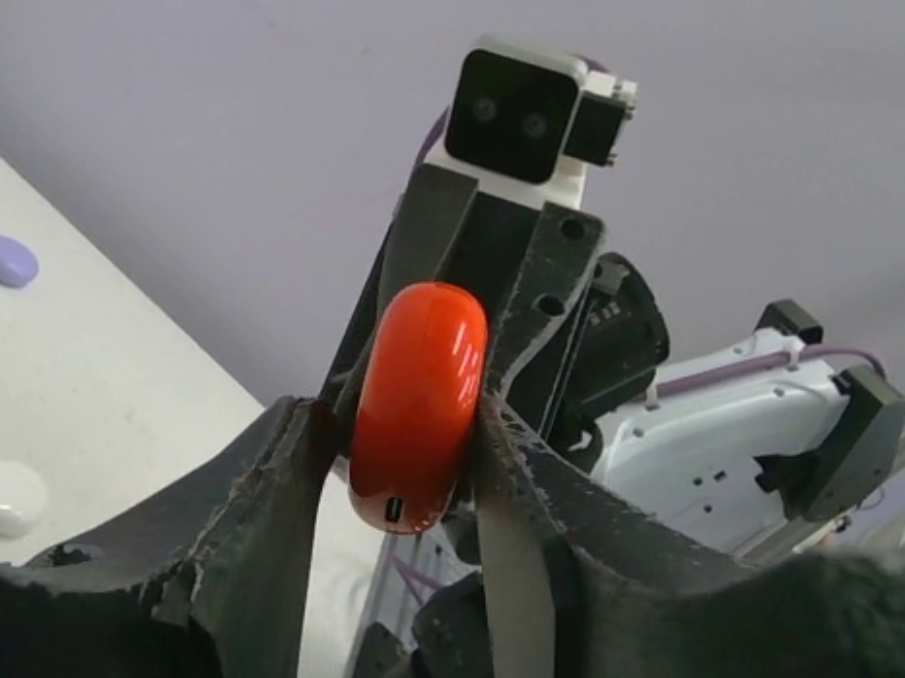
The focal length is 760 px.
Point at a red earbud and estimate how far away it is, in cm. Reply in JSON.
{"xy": [424, 372], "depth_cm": 13.3}
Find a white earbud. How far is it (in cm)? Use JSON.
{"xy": [6, 492], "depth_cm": 45.0}
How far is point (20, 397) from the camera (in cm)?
54.3
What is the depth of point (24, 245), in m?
0.650
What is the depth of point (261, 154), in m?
0.785
